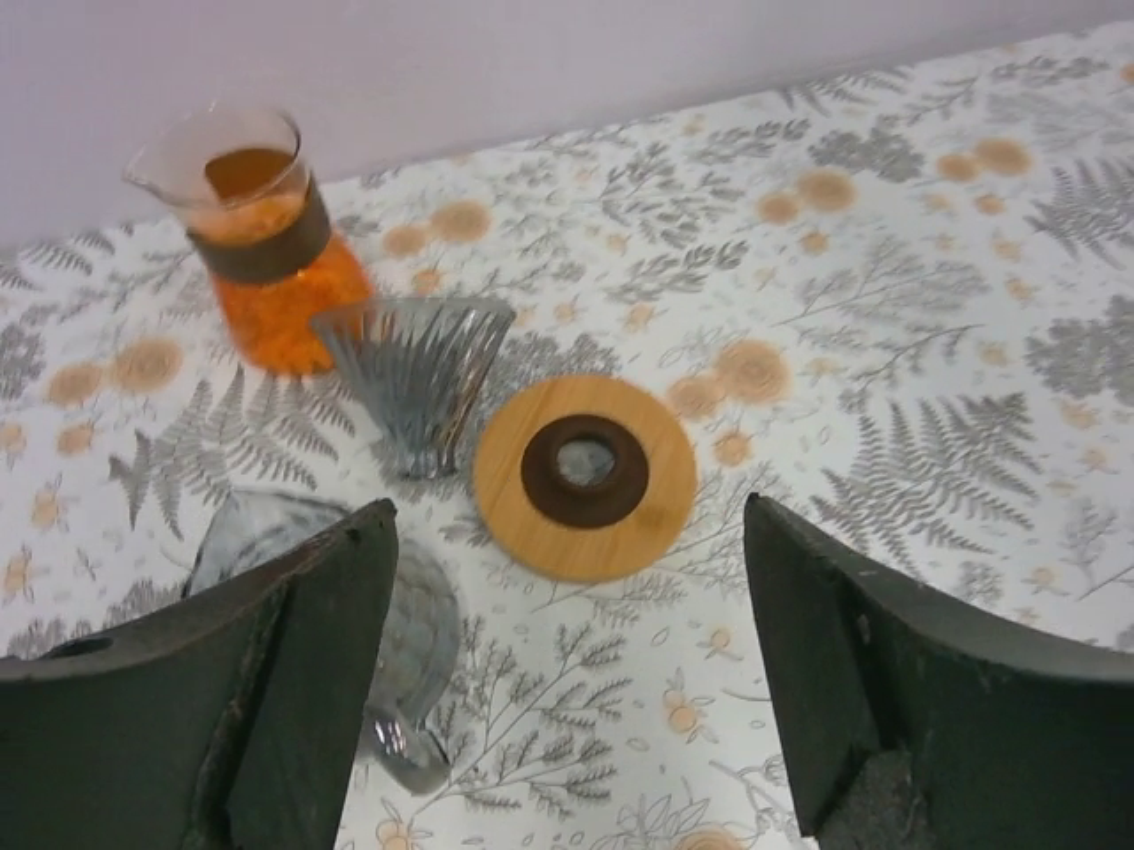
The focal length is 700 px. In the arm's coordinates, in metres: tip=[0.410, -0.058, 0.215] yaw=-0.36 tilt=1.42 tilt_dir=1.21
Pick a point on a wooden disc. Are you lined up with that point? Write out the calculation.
Wooden disc: at (596, 532)
Where the gripper would land if lowered straight down: (581, 700)
Error right in the picture ~ 0.008 m
Error up in the picture ~ 0.080 m
Picture right, in the arm's axes = (cos(yaw), sin(yaw)) = (cos(-0.36), sin(-0.36)) = (0.936, -0.352)
Picture up, in the arm's axes = (-sin(yaw), cos(yaw)) = (0.352, 0.936)
Move = error right * picture right + error up * picture up = 0.008 * (0.936, -0.352) + 0.080 * (0.352, 0.936) = (0.036, 0.072) m
Target = tip + move = (0.410, -0.058) + (0.036, 0.072) = (0.446, 0.014) m
Distance to move = sqrt(0.036**2 + 0.072**2) = 0.080 m
Lined up (within 0.02 m)? 0.080 >= 0.02, so no
